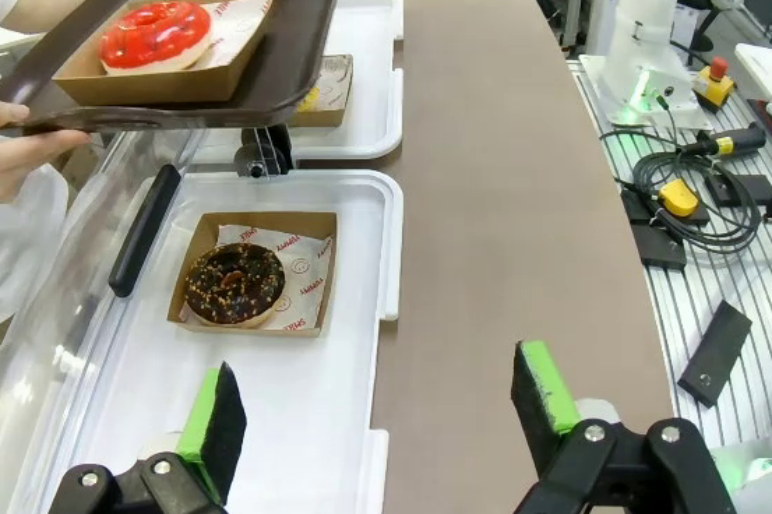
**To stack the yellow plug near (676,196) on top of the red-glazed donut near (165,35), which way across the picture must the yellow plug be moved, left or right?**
left

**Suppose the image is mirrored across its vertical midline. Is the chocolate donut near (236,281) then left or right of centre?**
right

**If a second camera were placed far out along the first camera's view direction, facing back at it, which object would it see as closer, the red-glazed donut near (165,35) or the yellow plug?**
the yellow plug

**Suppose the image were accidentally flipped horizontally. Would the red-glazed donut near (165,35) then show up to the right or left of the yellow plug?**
right

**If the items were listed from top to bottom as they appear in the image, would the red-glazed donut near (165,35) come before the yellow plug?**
yes

